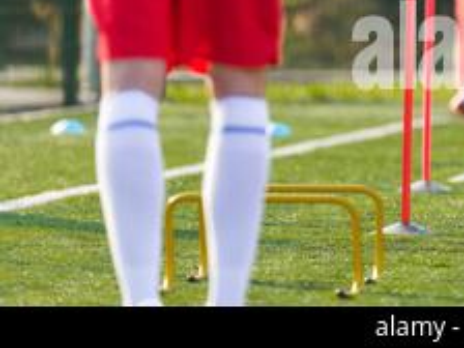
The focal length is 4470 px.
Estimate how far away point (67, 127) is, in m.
21.109
